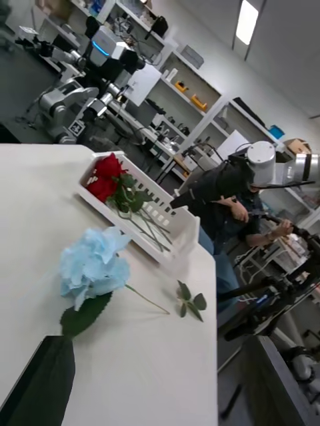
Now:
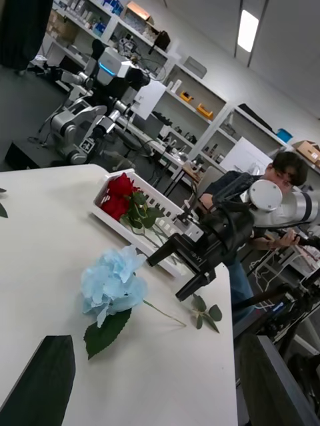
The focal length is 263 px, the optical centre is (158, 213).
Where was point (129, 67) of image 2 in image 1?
[124, 49]
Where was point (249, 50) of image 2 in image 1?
[247, 42]
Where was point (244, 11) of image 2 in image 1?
[244, 2]
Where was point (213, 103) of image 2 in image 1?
[207, 95]
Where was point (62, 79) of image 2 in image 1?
[53, 56]
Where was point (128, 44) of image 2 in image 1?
[124, 24]
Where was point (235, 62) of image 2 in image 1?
[233, 54]
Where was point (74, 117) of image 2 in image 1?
[64, 97]
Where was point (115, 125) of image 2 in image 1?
[106, 109]
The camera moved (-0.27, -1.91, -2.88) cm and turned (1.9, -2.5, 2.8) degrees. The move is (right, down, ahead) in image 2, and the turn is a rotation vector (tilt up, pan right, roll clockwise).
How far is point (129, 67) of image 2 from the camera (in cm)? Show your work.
Match in image 1: (124, 49)
Lens distortion: small
With the camera's turn undone = (124, 49) rotated by (-1.9, 2.5, -2.8) degrees = (129, 63)
Disparity in y = 63 - 67 = -4 px, too small to triangulate
Depth by eye ~ 201.3 cm
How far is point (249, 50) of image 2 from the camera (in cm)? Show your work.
Match in image 1: (247, 42)
Lens distortion: small
With the camera's turn undone = (247, 42) rotated by (-1.9, 2.5, -2.8) degrees = (250, 47)
Disparity in y = 47 - 50 = -3 px, too small to triangulate
Depth by eye ~ 446.8 cm
